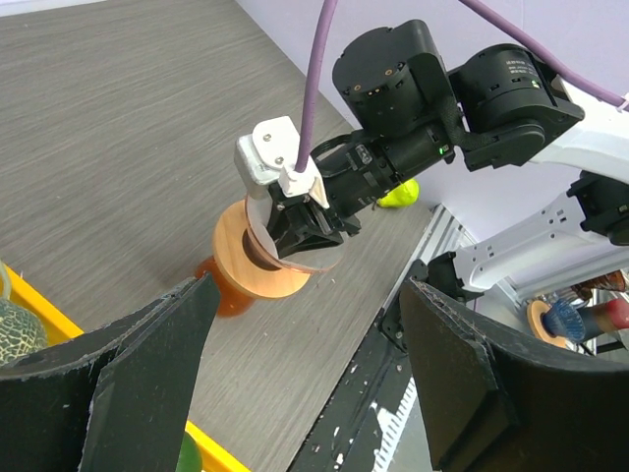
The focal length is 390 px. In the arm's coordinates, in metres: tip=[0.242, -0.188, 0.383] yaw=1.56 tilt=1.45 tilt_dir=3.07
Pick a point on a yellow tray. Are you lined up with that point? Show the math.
Yellow tray: at (27, 297)
Going straight down, the gripper lands at: (141, 408)
Error right in the image ≈ -0.130 m
Error up in the image ≈ 0.078 m
Image right, in the arm's axes = (cos(yaw), sin(yaw)) = (cos(1.56), sin(1.56)) = (0.011, 1.000)
Image up, in the arm's axes = (-sin(yaw), cos(yaw)) = (-1.000, 0.011)
Move = error right × image right + error up × image up = -0.130 × (0.011, 1.000) + 0.078 × (-1.000, 0.011) = (-0.079, -0.129) m
Target = tip + move = (0.242, -0.188) + (-0.079, -0.129) = (0.163, -0.317) m
Length of the move = √((-0.079)² + (-0.129)²) = 0.151 m
Lined up (within 0.02 m)? 0.151 ≥ 0.02, so no
